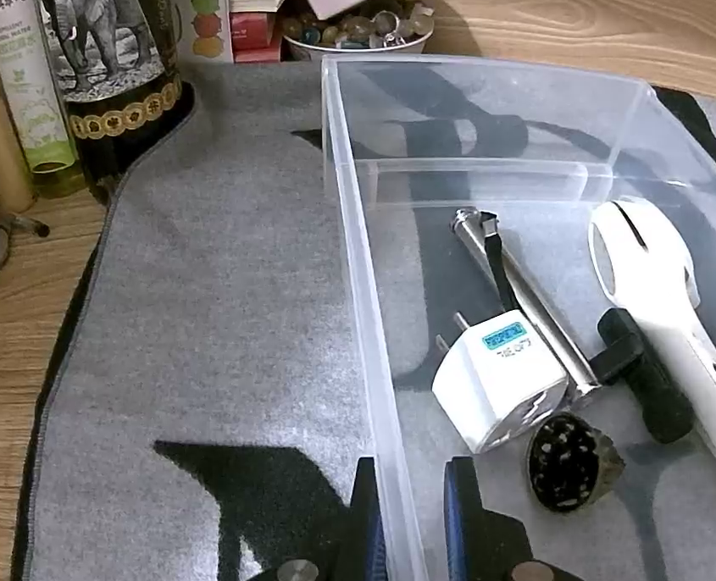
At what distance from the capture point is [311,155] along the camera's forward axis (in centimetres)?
28.9

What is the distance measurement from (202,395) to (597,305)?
174mm

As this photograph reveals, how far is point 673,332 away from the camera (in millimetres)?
174

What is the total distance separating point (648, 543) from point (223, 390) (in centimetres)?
16.7

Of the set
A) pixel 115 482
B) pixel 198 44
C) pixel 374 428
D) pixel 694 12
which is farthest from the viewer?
pixel 694 12

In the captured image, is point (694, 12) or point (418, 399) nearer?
point (418, 399)

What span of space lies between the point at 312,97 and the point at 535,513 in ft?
0.86

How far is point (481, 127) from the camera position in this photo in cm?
24.1

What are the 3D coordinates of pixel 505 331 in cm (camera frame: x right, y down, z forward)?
(4.6, 1.2, 15.7)

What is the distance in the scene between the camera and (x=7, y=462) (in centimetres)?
17.8

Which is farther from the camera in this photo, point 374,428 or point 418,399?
point 418,399

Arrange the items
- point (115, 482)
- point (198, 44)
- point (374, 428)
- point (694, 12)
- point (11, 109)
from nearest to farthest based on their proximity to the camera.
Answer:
1. point (374, 428)
2. point (115, 482)
3. point (11, 109)
4. point (198, 44)
5. point (694, 12)

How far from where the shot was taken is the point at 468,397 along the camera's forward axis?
0.15 m

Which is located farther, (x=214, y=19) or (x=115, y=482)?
(x=214, y=19)

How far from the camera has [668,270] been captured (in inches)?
7.22

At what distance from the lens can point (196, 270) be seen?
0.23 meters

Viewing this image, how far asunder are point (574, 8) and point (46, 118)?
416mm

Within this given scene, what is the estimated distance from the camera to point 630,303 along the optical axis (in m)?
0.19

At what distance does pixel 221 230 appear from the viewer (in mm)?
249

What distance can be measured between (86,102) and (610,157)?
0.911ft

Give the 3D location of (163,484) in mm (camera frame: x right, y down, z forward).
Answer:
(-70, 66, 165)

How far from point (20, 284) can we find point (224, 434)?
16.9 cm

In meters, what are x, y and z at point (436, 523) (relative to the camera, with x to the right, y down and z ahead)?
(0.025, 0.076, 0.157)
